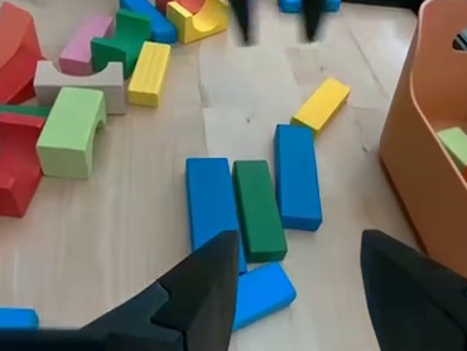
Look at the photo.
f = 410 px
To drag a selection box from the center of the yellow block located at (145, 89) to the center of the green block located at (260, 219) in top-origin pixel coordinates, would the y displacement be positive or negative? Positive
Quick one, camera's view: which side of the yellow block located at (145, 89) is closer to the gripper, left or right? Right
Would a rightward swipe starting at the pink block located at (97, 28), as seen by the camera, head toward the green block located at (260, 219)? Yes
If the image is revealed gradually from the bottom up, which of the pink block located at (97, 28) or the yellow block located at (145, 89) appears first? The yellow block
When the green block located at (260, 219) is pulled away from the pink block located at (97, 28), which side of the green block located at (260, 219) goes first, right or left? Right
